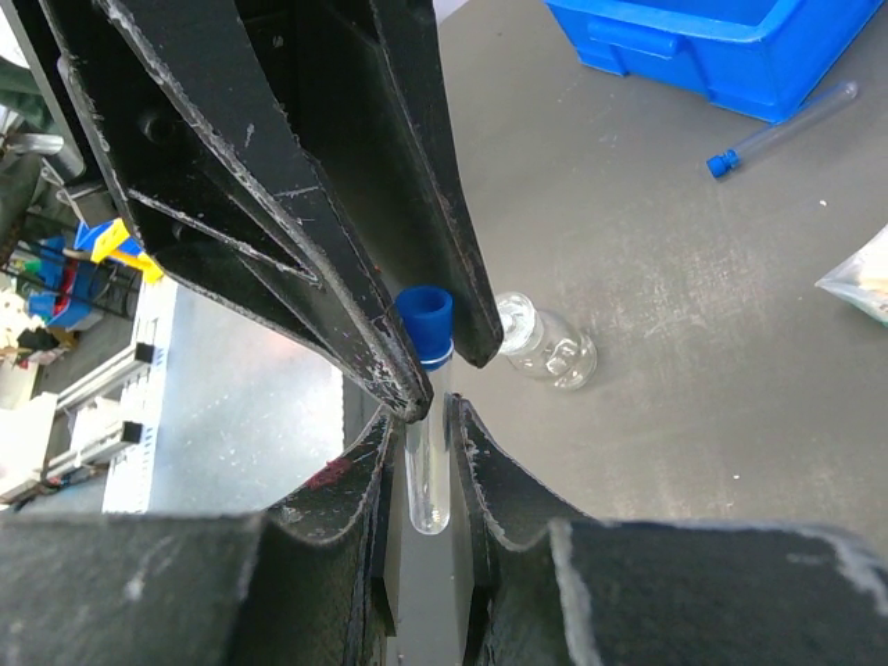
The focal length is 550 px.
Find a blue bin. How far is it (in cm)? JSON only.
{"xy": [751, 54], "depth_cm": 30.4}
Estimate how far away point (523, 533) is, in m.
0.065
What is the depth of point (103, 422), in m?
0.802
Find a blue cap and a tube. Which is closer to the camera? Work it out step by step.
Blue cap: at (423, 305), depth ≈ 12.1 cm
Tube: at (840, 96), depth ≈ 32.9 cm
Compare the depths: 12.1 < 32.9
Closer to the camera: blue cap
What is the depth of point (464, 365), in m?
0.445
